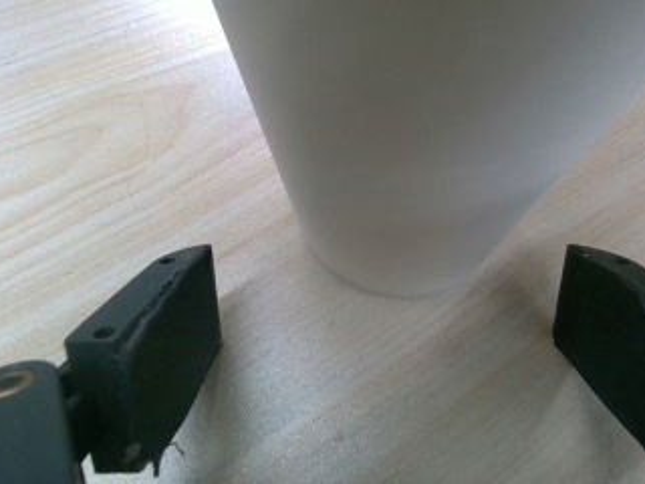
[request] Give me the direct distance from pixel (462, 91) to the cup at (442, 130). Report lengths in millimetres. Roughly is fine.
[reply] About 6 millimeters.
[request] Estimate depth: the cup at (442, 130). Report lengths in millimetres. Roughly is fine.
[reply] Approximately 44 millimeters.
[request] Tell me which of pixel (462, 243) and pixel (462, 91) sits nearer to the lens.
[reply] Pixel (462, 91) sits closer.
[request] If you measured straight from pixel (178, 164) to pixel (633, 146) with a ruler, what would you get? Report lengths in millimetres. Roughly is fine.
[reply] The distance is about 136 millimeters.
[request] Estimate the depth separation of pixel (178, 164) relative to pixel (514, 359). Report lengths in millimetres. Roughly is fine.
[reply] That's about 31 millimeters.
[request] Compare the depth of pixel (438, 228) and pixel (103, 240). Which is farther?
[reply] My answer is pixel (103, 240).
